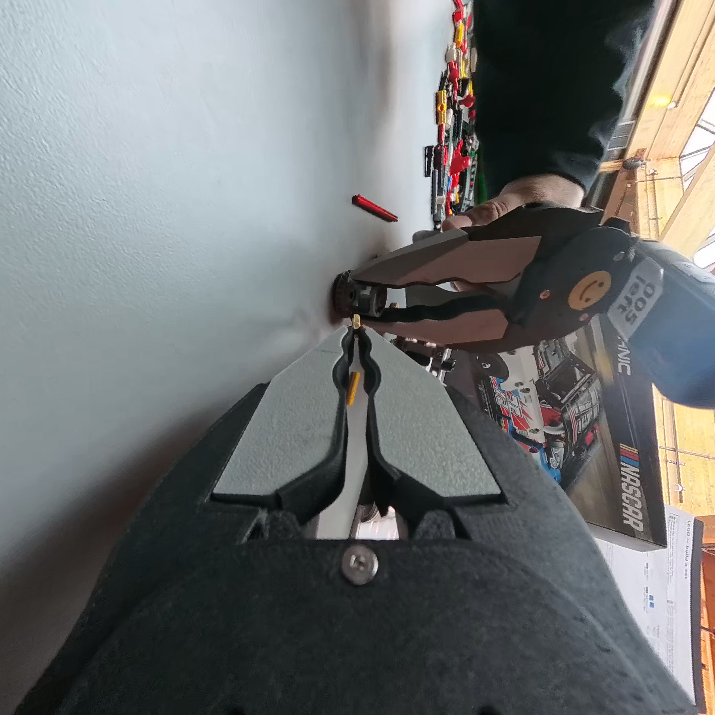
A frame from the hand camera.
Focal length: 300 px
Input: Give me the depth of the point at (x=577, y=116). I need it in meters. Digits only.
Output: 0.19
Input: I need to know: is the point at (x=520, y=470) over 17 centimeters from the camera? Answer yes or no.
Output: No.
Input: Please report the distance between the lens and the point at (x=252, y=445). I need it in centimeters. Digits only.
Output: 8
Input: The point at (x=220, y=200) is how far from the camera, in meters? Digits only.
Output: 0.10
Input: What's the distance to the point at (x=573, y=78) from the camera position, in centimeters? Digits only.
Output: 18
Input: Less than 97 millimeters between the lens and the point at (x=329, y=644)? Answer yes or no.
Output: Yes.
